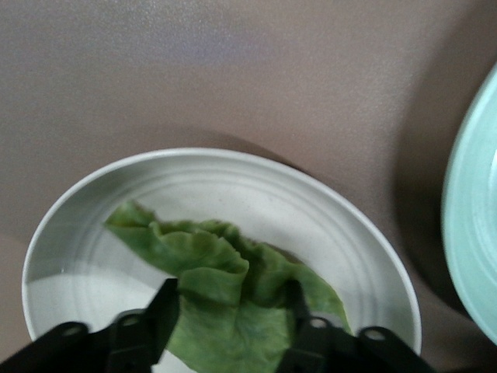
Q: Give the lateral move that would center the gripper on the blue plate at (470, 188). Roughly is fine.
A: 4 inches right to line up with the blue plate at (470, 188).
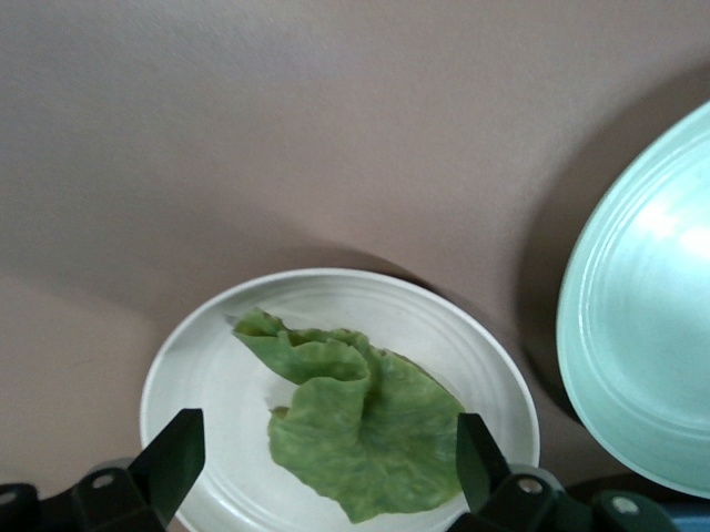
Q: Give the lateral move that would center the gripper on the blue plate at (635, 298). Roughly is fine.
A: 5 inches right to line up with the blue plate at (635, 298).
